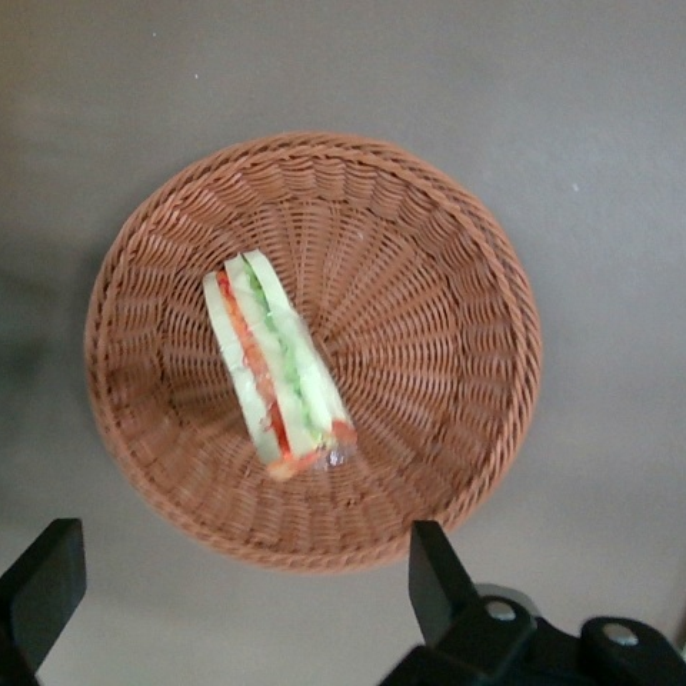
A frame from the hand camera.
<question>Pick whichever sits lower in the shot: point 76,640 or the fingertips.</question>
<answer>point 76,640</answer>
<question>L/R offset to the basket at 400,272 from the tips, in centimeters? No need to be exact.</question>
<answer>9 centimeters to the right</answer>
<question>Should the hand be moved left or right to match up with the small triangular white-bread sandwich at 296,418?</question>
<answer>right</answer>
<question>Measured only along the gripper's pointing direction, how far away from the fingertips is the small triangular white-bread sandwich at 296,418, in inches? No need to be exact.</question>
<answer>roughly 5 inches</answer>
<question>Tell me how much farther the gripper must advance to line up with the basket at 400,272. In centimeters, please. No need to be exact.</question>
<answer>roughly 23 centimeters</answer>
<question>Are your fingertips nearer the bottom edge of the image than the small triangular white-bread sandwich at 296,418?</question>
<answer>yes</answer>
